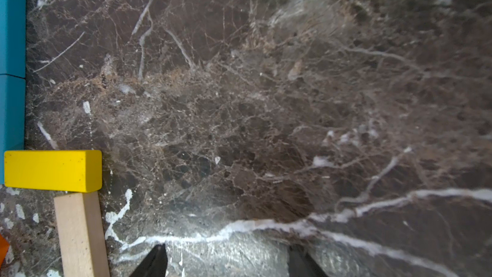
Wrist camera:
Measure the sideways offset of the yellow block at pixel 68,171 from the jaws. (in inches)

left by 4.8 inches

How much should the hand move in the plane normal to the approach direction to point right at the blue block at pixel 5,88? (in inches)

left by 7.6 inches, up by 2.0 inches

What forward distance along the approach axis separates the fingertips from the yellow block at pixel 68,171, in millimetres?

approximately 65 millimetres

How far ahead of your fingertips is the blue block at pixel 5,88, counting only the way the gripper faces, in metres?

approximately 0.110 metres

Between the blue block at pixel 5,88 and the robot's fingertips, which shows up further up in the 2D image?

the blue block at pixel 5,88

